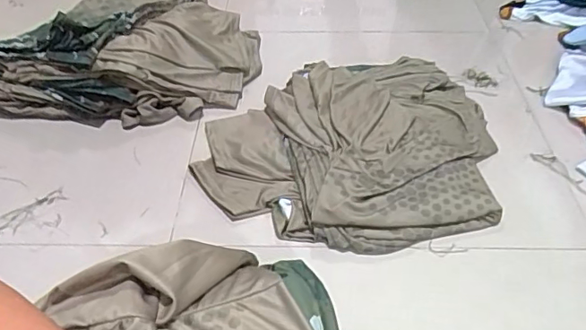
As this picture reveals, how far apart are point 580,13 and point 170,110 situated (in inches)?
36.40

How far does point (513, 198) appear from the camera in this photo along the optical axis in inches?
31.35

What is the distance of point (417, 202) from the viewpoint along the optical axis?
747mm

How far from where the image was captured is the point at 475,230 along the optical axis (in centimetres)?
74.5

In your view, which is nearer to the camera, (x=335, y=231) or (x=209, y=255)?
(x=209, y=255)

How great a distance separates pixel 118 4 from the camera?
106.0cm

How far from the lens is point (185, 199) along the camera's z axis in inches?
31.03

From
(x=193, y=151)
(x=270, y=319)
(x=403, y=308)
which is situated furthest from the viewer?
(x=193, y=151)

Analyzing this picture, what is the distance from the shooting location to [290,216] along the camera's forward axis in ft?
2.463

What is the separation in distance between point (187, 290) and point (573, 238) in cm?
55.7

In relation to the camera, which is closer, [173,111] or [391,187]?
[391,187]

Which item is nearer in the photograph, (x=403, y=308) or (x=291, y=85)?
(x=403, y=308)

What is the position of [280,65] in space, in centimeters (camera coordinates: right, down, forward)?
(-3.1, -23.6, 124.1)

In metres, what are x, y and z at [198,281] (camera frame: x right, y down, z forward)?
(-0.088, 0.108, 0.487)

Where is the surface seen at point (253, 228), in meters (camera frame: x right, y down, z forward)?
(-0.057, 0.091, 0.753)

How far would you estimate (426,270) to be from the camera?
2.310ft

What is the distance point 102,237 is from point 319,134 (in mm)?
355

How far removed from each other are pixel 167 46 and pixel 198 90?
10.0cm

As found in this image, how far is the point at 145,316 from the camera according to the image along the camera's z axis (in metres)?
0.439

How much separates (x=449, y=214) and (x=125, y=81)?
1.857 feet

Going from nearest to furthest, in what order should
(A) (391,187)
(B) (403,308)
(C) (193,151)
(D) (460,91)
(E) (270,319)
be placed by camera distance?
(E) (270,319), (B) (403,308), (A) (391,187), (C) (193,151), (D) (460,91)

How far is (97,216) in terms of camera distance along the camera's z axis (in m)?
0.769

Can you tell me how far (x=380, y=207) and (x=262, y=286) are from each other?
0.301 m
